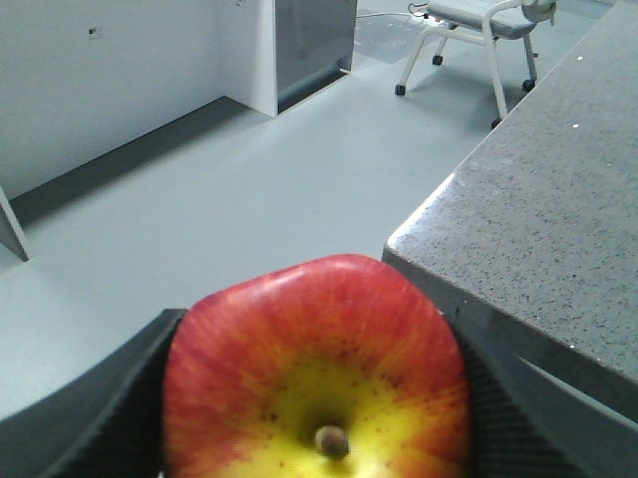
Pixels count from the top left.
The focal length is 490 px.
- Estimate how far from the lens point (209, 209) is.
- 1.73 meters.
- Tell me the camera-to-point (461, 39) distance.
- 2.13 meters.
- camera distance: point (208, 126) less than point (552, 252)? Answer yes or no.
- No.
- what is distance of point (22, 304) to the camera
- 1.40 meters.
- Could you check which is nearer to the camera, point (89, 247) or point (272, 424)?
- Point (272, 424).
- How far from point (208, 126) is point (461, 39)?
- 1.15 meters.
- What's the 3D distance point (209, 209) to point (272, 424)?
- 1.69 meters.
